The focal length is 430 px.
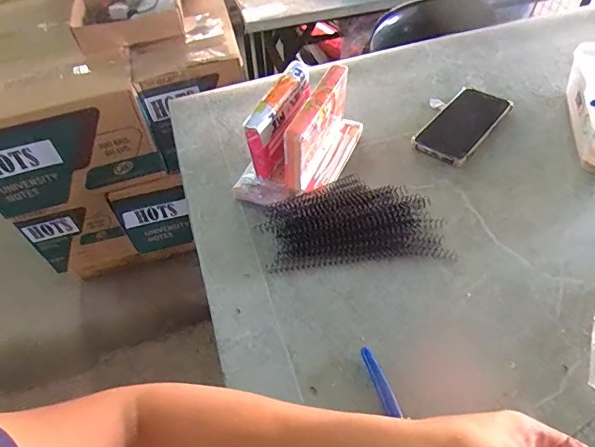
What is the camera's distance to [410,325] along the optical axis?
1.487 ft

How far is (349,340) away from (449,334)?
101 millimetres

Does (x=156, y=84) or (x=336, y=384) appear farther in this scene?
(x=156, y=84)

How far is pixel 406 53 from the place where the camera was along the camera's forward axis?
2.715 ft

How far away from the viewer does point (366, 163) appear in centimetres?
61.7

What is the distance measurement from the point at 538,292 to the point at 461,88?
0.399m

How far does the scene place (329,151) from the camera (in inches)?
24.06

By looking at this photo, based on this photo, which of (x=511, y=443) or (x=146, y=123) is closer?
(x=511, y=443)

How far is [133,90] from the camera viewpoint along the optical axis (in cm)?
114.2

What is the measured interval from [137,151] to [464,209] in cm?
99.9

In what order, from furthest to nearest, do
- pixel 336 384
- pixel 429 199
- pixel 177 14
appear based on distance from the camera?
pixel 177 14
pixel 429 199
pixel 336 384

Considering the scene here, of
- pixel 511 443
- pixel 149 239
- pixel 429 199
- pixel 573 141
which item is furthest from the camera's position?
pixel 149 239

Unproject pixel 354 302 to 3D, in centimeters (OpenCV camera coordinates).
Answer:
(6.2, 8.7, 47.6)

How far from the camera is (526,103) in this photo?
699mm

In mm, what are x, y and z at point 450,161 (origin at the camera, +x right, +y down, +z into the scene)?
(217, -88, 610)

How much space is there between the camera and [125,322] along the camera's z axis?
5.277 feet

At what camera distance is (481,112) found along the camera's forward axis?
669mm

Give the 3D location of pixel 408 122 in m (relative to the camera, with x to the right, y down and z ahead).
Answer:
(0.175, -0.159, 0.681)

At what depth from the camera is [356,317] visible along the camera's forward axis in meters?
0.465

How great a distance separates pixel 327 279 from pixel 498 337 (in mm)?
187

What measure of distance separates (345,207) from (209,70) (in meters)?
0.832

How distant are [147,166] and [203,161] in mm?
701

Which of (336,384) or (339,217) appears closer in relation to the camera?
(336,384)
